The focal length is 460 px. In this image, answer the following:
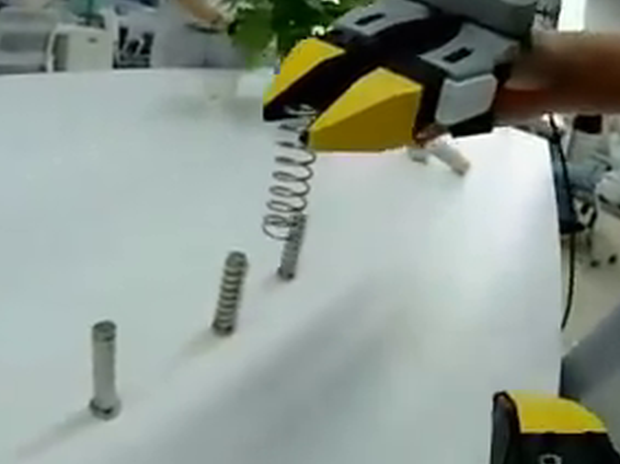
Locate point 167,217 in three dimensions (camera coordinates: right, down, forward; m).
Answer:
(-0.137, -0.013, 0.432)

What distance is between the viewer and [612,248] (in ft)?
10.67

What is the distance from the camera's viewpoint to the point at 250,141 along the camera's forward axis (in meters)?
0.74

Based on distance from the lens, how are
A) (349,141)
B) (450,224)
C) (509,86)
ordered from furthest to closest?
(450,224) > (509,86) > (349,141)

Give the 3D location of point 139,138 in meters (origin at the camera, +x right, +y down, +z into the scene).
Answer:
(-0.251, -0.136, 0.640)

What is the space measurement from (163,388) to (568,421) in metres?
0.21

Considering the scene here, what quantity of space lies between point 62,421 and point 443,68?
242 mm

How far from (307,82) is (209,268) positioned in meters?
0.23

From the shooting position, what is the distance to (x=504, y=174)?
2.926 feet

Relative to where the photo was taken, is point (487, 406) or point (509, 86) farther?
point (487, 406)

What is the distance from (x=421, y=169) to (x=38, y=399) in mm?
693

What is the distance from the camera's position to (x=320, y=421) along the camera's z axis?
24.5cm

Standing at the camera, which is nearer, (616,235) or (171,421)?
(171,421)

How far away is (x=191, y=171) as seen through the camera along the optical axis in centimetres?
55.7

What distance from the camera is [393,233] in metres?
0.51

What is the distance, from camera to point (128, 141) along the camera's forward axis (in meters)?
0.62

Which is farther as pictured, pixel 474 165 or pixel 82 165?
pixel 474 165

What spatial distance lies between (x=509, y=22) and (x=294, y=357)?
9.10 inches

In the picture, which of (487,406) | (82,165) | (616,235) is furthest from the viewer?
(616,235)

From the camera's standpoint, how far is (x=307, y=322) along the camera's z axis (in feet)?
1.08

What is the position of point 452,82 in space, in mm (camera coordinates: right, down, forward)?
(60, -60, 178)

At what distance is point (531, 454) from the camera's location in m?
0.08

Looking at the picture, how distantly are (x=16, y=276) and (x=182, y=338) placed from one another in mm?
135
